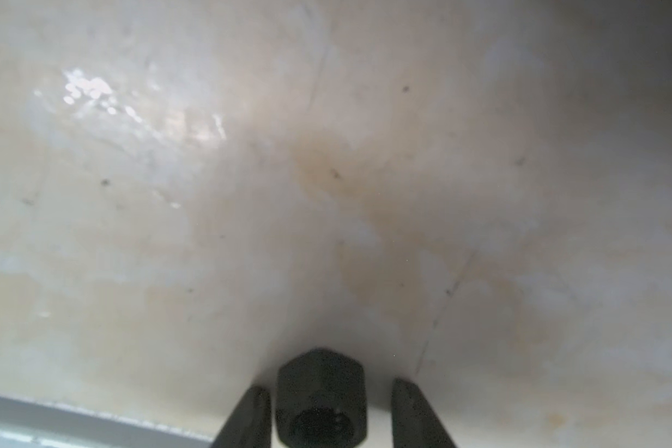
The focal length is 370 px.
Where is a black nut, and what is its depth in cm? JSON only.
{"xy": [320, 400], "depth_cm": 7.9}
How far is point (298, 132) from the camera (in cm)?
6.5
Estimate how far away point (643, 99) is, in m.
0.06
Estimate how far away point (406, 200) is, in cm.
7.1
